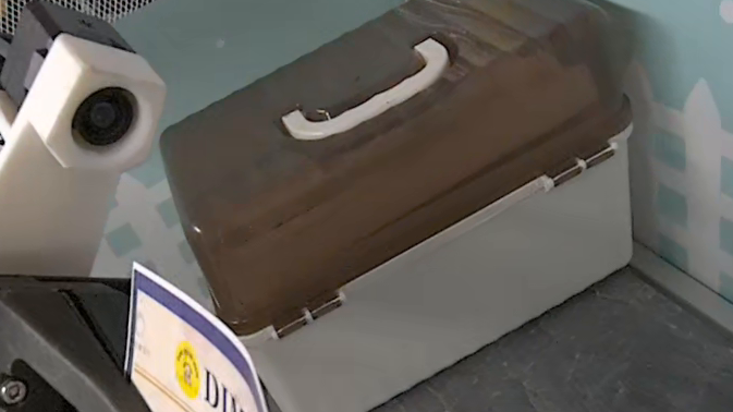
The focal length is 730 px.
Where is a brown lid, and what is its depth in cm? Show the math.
Pixel: (468, 94)
Edge pixels: (190, 244), (608, 25)
Size in the image = sqrt((608 - 190)^2 + (244 - 25)^2) = 472 px
Real size: about 31.1 cm
Distance from the camera = focal length * real size / size in the image = 730 * 31.1 / 472 = 48.1 cm
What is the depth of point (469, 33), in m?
0.524
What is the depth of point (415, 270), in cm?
52.3
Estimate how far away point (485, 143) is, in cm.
50.5
